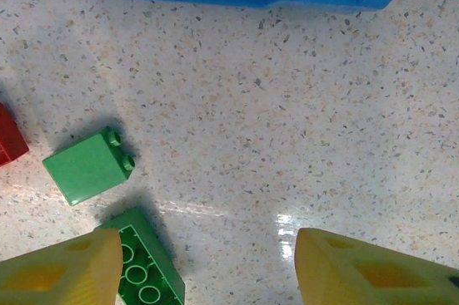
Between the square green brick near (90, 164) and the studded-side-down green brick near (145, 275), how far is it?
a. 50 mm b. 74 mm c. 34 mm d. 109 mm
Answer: b.
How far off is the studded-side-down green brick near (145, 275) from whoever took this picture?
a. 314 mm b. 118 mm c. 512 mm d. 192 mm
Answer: d.
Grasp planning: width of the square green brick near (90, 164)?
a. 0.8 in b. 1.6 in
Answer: b.
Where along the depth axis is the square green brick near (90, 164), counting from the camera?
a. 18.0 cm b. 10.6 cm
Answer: a.
